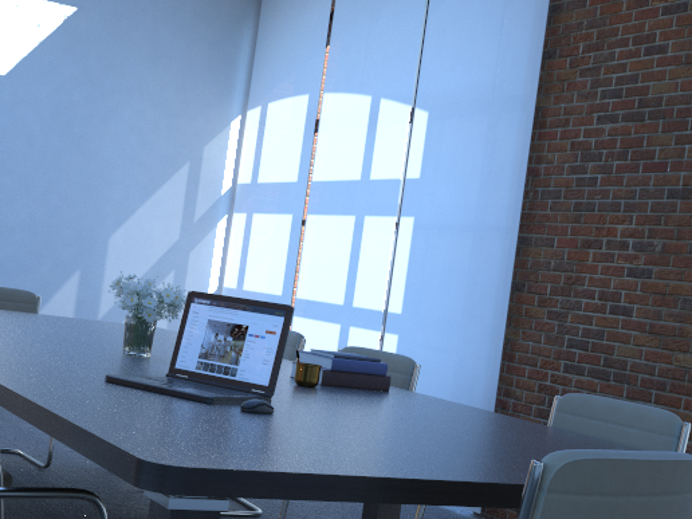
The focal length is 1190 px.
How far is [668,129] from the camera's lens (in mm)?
5905

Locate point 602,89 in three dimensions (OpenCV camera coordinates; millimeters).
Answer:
(1352, -898, 6347)

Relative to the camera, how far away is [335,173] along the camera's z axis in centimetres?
850

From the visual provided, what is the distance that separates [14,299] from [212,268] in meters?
3.40

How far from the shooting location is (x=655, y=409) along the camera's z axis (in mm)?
3733

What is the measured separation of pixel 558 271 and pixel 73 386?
3.88 metres

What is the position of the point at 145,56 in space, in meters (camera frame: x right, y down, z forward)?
(-1.62, -1.63, 9.56)

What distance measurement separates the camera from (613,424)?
3841 mm

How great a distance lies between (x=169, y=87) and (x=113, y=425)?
7.51 m

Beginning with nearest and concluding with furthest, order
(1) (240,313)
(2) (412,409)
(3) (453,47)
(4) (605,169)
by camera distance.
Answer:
(1) (240,313) → (2) (412,409) → (4) (605,169) → (3) (453,47)

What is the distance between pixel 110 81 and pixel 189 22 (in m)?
0.85

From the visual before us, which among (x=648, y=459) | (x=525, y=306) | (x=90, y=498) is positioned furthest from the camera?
(x=525, y=306)

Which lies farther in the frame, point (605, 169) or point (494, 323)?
point (494, 323)

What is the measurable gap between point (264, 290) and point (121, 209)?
1.37 metres

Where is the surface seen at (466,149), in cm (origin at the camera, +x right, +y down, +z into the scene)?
(72, -66, 719)

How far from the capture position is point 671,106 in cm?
591

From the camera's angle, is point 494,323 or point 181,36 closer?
point 494,323

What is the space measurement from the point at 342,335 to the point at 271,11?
3.10 meters

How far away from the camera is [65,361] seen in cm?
375

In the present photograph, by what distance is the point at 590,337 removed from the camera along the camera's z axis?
617 cm

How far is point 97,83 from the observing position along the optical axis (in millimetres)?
9358

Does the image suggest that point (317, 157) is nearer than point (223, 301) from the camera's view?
No

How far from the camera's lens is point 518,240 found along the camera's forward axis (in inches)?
267
